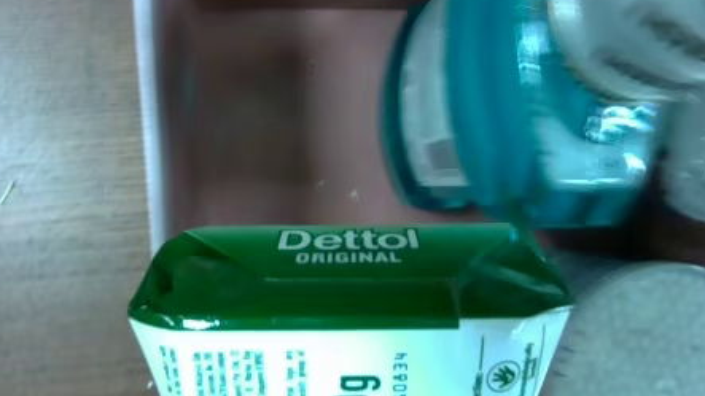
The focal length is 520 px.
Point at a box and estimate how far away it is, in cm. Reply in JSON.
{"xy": [269, 24], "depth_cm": 21.4}
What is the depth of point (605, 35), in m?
0.08
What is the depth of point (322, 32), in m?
0.22
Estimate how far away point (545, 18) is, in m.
0.09
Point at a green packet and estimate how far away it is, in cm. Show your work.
Location: (350, 342)
Opposite edges: (153, 373), (545, 373)
Apparent span = 545 − 153 = 392 px
Actual span ≈ 4.9 cm
Depth = focal length × actual span ÷ apparent span = 520 × 4.9 ÷ 392 = 6.5 cm
